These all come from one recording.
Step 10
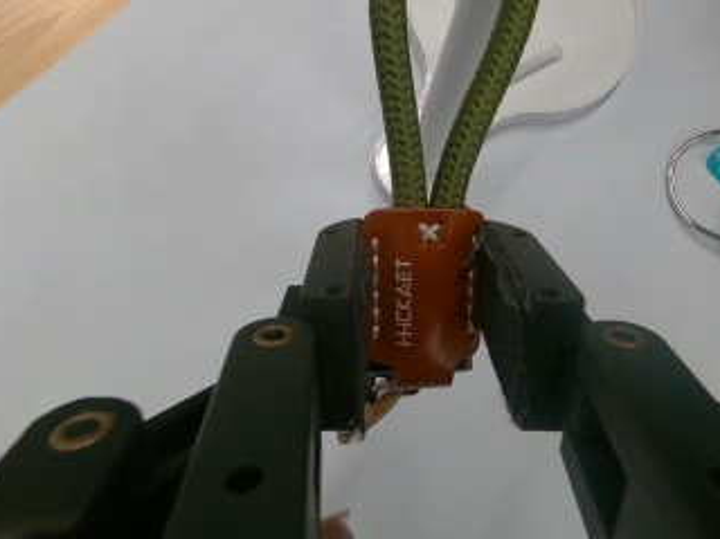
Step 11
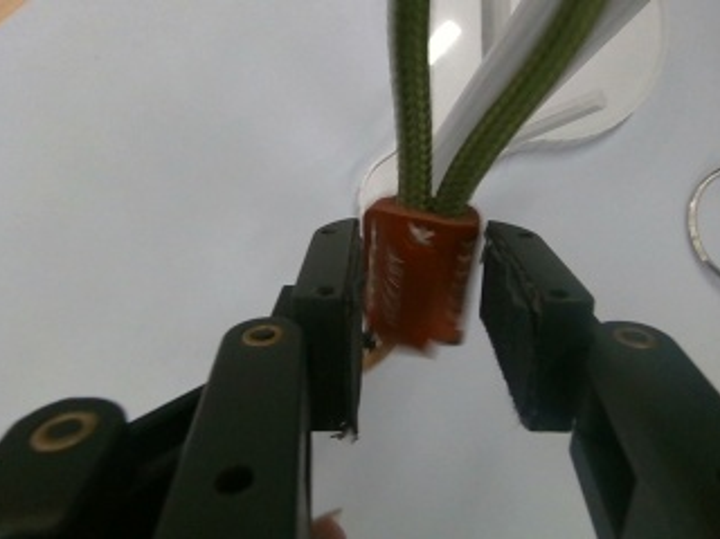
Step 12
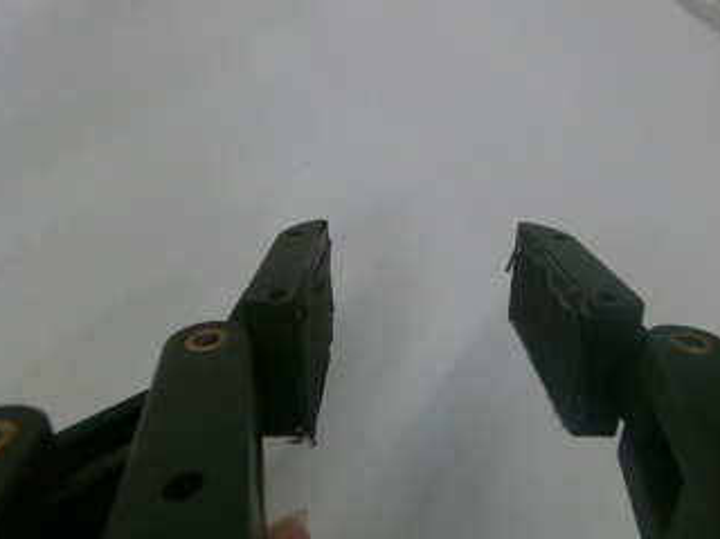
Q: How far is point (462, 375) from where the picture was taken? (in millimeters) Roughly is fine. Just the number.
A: 143
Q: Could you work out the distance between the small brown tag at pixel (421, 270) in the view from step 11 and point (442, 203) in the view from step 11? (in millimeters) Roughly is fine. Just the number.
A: 16
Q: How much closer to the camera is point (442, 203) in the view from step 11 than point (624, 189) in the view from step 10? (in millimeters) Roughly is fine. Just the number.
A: 214
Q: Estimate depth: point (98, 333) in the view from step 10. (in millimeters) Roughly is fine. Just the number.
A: 285
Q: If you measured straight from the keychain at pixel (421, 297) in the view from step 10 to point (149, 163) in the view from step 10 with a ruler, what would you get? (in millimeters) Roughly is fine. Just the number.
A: 255
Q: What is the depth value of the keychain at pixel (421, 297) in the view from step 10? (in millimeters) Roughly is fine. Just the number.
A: 106
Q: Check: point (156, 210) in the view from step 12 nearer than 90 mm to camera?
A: No
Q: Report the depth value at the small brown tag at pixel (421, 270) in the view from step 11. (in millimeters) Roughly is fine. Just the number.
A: 105
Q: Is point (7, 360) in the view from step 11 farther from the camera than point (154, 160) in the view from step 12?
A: Yes
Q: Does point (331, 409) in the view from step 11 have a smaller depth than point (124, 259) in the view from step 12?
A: Yes
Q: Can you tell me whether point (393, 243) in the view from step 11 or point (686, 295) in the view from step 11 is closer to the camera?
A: point (393, 243) in the view from step 11
